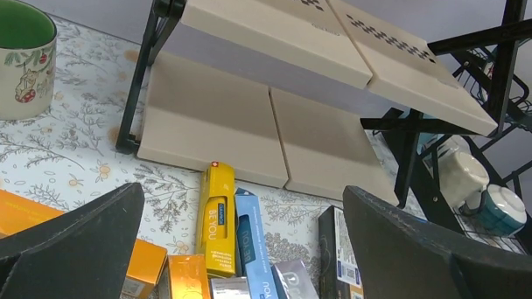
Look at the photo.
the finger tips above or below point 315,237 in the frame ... above
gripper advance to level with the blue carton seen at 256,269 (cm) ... 7
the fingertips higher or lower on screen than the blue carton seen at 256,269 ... higher
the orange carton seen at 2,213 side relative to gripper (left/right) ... left
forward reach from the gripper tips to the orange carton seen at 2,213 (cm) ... 7
